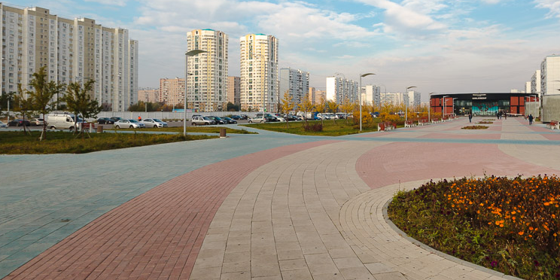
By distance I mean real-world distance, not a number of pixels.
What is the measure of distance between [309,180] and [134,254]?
18.1 ft

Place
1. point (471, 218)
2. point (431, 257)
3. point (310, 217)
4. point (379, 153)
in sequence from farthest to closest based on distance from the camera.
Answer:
1. point (379, 153)
2. point (310, 217)
3. point (471, 218)
4. point (431, 257)

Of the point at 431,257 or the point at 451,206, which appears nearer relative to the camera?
the point at 431,257

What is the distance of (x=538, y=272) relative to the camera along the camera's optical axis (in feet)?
11.8

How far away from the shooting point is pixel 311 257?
468 cm

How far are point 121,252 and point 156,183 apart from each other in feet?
16.7

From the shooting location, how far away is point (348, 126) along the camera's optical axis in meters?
41.5

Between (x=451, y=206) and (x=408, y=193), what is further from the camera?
(x=408, y=193)

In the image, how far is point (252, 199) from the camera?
8052 millimetres

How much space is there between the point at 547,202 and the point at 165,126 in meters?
45.7

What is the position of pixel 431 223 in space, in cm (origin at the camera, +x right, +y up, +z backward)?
(244, -134, -538)

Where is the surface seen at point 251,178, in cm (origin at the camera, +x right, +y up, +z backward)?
(-72, -107, -1056)

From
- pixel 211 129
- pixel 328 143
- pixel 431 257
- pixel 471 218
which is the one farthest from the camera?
pixel 211 129

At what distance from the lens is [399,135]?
26.6 meters

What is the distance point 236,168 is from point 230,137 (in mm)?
14935

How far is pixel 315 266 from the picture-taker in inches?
172

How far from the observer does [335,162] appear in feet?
43.0

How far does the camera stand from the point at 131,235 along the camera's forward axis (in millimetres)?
6016

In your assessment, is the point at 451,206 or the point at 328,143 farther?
the point at 328,143

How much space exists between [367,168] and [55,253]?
8707mm

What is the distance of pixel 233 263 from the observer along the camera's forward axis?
15.4 ft

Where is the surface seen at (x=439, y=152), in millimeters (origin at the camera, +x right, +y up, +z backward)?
(7501, -603, -15410)

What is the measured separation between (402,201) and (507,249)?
2819 millimetres
